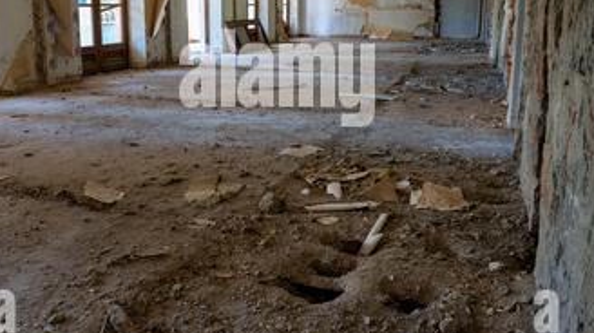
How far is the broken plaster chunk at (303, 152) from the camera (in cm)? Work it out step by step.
Edges: (279, 154), (321, 148)
Physical span ~ 28.9 cm
Span in the image = sqrt((321 - 279)**2 + (154 - 148)**2) = 42 px
Focal length ~ 550 px
Depth = focal length * physical span / span in the image = 550 * 28.9 / 42 = 378.5 cm
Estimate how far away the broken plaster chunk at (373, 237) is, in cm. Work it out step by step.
Edges: (387, 213), (364, 256)
Physical span ~ 21.1 cm
Span in the image = sqrt((387 - 364)**2 + (256 - 213)**2) = 49 px
Depth = focal length * physical span / span in the image = 550 * 21.1 / 49 = 236.8 cm
